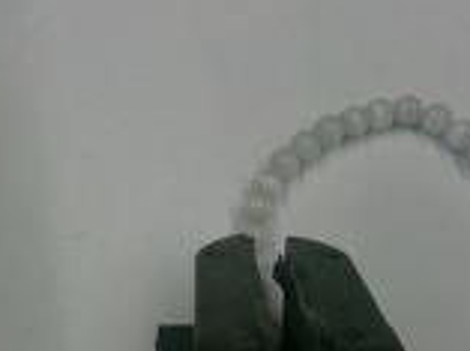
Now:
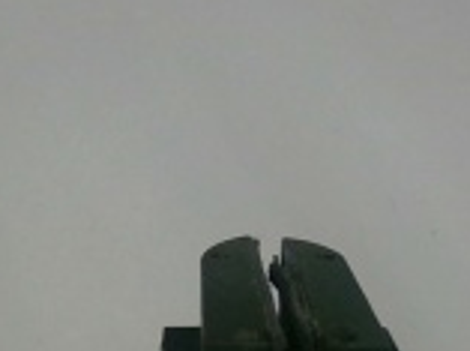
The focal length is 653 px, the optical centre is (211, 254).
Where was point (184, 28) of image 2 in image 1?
out of view
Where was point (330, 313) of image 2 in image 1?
on the gripper
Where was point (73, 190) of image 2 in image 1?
out of view
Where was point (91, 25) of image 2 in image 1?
out of view
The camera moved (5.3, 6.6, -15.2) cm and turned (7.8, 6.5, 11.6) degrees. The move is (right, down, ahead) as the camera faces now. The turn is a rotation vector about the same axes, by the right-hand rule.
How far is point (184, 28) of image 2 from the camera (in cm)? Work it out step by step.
Match in image 1: out of view, so can't triangulate
Depth ≈ 30.0 cm
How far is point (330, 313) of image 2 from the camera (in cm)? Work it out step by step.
Match in image 1: it moves with the camera, so can't triangulate
Depth ≈ 8.3 cm
